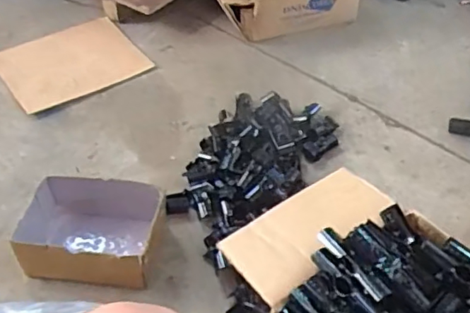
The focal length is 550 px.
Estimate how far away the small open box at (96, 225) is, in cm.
90.4
